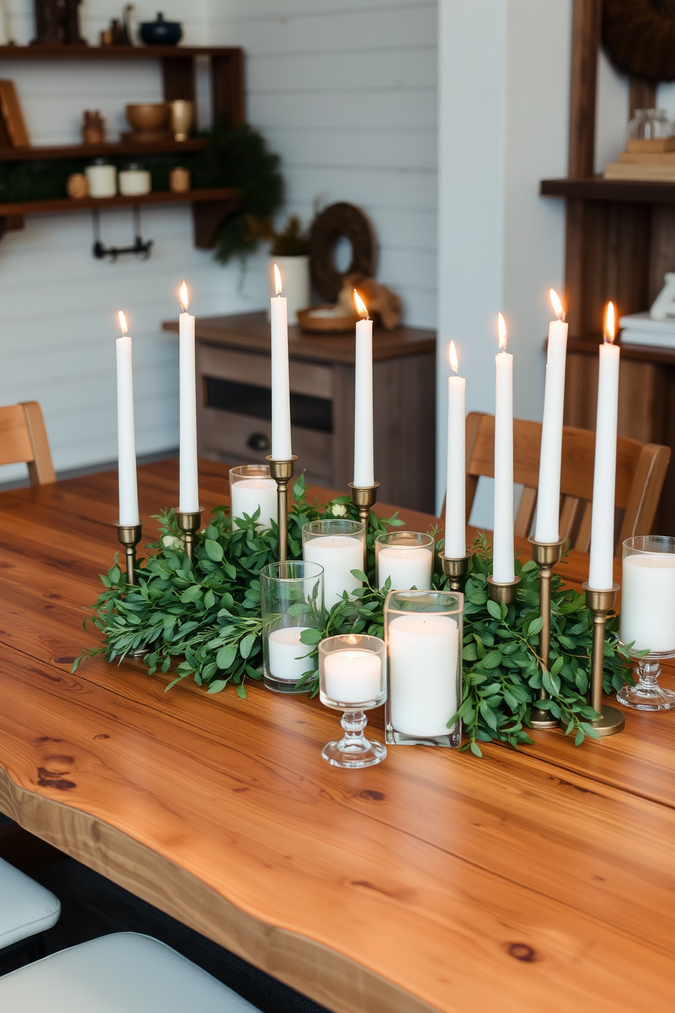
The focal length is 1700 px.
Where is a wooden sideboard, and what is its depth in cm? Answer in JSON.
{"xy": [321, 403], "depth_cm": 431.3}
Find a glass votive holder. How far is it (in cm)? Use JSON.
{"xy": [423, 666], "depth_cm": 172.6}
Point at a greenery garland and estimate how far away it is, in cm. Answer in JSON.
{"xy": [231, 622], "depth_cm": 194.9}
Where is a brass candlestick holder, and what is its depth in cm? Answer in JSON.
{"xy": [546, 568], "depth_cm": 177.4}
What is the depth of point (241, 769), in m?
1.757
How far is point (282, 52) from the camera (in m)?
4.986
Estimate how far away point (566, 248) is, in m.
3.838
